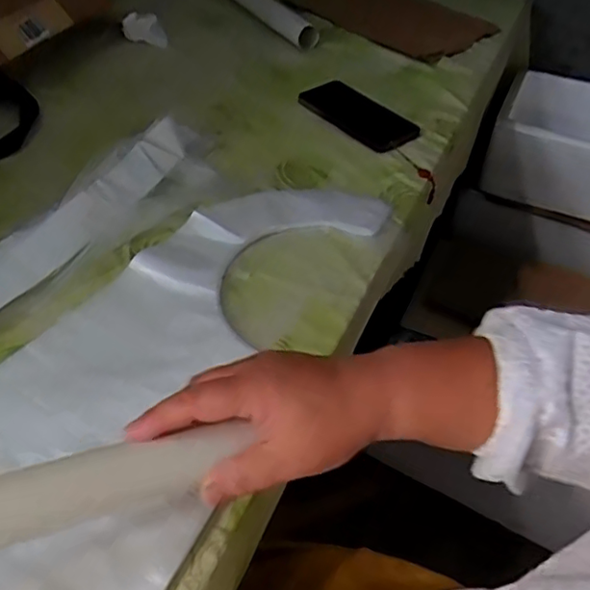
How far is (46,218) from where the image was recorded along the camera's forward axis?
0.59 m

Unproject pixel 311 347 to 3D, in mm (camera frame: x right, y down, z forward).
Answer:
(14, 47, 525)

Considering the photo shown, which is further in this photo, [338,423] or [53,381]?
[53,381]

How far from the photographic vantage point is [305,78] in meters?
0.83

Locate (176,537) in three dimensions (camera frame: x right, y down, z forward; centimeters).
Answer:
(-7.8, 16.0, 39.0)

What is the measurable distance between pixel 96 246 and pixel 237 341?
0.585 ft

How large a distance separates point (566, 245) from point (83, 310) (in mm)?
984

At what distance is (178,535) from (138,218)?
0.33 m

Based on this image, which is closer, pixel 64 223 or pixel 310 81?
pixel 64 223

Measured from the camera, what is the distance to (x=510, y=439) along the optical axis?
358 millimetres

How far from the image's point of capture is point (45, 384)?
18.48 inches

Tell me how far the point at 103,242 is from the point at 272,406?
0.31 m

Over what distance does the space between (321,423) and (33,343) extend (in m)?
0.28

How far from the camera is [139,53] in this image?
85.6cm

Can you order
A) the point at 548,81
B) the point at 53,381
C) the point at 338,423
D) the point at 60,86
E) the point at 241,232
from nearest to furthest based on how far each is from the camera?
the point at 338,423 < the point at 53,381 < the point at 241,232 < the point at 60,86 < the point at 548,81

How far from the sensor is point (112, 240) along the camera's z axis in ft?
1.92

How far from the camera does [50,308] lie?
525 mm

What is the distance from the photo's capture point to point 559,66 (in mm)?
1268

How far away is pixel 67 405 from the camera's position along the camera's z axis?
0.46m

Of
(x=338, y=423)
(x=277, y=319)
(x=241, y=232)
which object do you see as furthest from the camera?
(x=241, y=232)

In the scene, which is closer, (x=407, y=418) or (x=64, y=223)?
(x=407, y=418)

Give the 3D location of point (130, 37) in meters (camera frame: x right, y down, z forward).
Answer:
(-0.248, -0.389, 0.884)

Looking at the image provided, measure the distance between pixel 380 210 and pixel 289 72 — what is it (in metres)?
0.33
